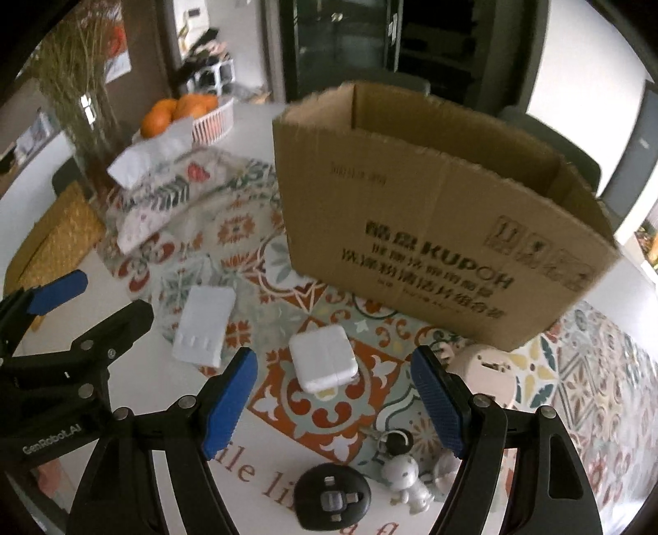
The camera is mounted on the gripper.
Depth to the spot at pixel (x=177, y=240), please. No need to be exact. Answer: About 28 cm
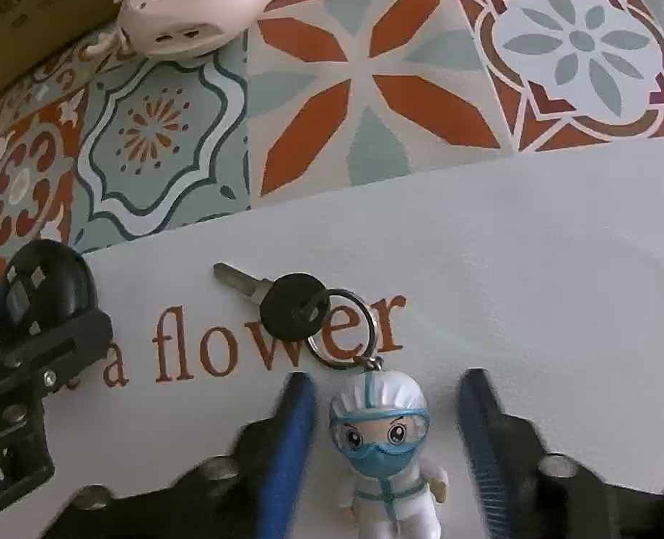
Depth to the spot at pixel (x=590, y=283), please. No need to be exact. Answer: About 12 cm
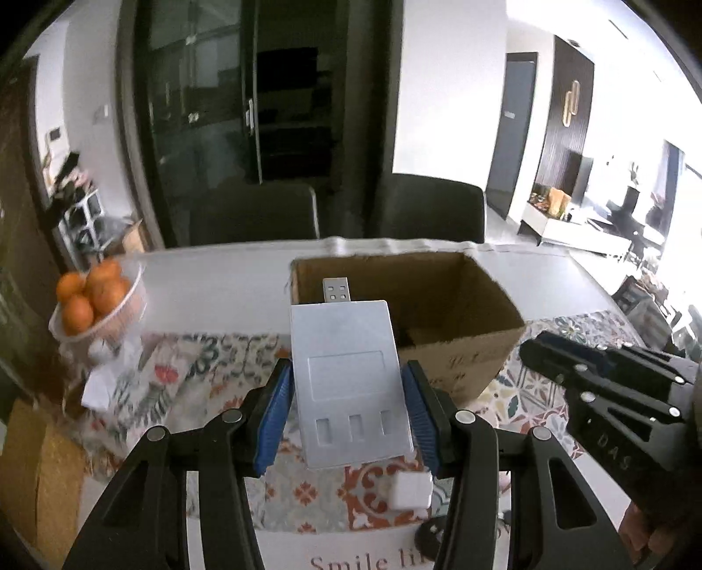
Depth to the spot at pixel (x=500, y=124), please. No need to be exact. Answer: About 267 cm
